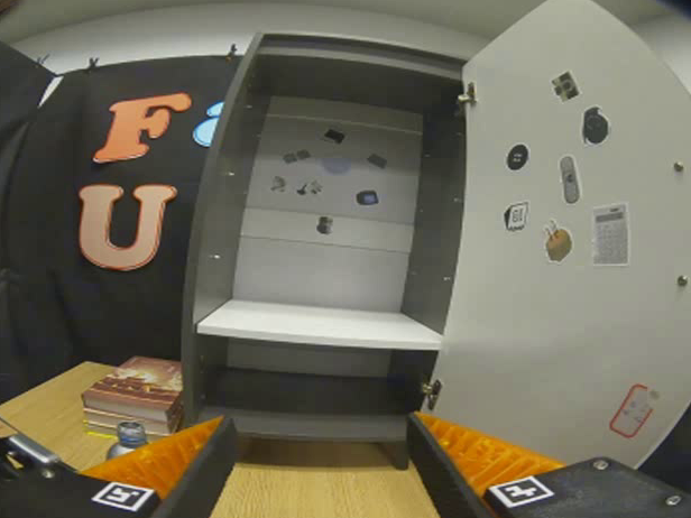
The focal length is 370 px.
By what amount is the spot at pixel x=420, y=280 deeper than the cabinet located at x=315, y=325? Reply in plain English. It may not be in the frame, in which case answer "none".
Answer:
The front-to-back separation from the cabinet located at x=315, y=325 back to the spot at pixel x=420, y=280 is 2.0 inches.
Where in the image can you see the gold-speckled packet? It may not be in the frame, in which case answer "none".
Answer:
none
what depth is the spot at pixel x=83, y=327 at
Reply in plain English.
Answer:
The picture puts the spot at pixel x=83, y=327 at a depth of 15.9 inches.
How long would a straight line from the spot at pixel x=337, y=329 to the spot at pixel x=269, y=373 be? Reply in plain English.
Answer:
From the spot at pixel x=337, y=329 to the spot at pixel x=269, y=373 it is 4.3 inches.
